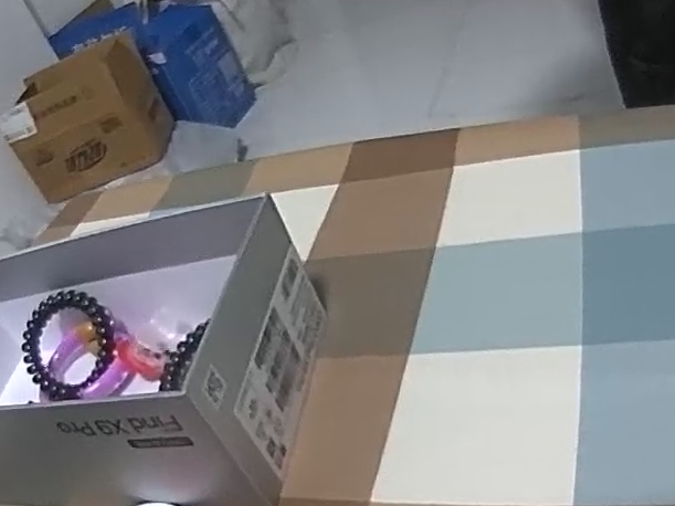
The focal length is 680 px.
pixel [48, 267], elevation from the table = 5.1 centimetres
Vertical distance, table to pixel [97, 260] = 4.8 centimetres
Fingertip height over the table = 6.6 centimetres
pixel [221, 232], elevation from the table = 4.8 centimetres
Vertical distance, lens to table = 17.4 centimetres
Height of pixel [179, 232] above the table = 5.2 centimetres
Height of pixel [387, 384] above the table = 0.0 centimetres
